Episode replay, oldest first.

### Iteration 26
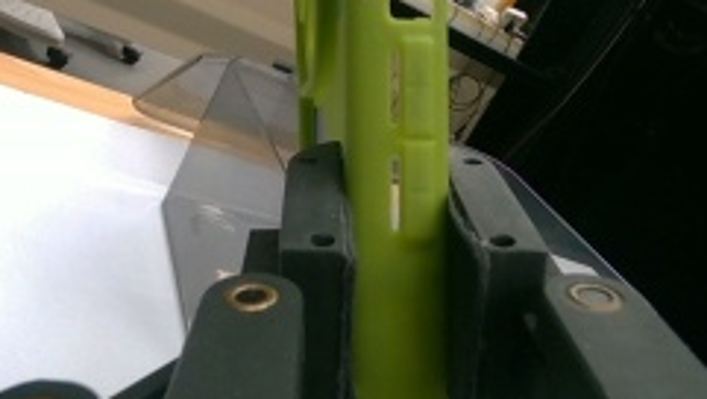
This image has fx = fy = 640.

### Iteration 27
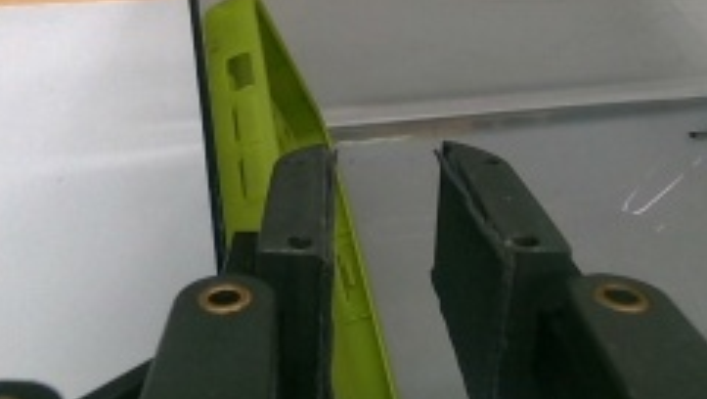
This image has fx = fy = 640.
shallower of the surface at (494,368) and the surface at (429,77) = surface at (494,368)
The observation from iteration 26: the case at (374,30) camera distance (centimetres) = 9.1
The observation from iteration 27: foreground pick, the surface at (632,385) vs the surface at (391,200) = surface at (632,385)
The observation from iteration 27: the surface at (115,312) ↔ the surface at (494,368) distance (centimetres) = 13.6
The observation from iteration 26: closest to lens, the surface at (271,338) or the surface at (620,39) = surface at (271,338)
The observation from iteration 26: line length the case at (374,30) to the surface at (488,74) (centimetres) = 180.4
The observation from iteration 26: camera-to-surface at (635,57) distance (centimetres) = 149.4
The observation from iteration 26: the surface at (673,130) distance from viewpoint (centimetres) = 152.2
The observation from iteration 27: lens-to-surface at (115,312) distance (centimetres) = 18.5
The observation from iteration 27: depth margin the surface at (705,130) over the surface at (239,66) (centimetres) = 12.0
